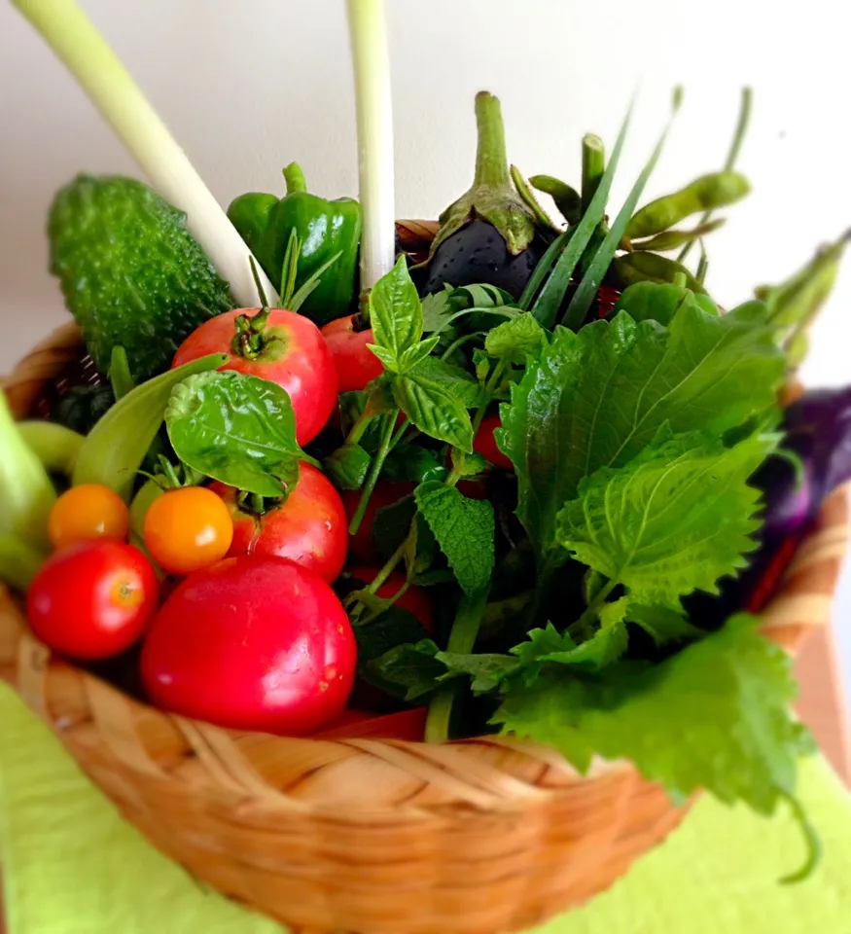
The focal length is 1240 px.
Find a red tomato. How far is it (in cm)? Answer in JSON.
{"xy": [252, 649], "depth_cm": 39.5}
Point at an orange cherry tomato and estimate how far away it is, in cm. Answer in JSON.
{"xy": [188, 529], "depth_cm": 41.2}
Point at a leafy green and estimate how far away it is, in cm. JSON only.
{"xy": [678, 716], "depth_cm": 35.0}
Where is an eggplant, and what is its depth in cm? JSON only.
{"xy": [487, 220], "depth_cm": 55.0}
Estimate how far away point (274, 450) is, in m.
0.434
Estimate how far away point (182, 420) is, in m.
0.415
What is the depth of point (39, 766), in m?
0.503
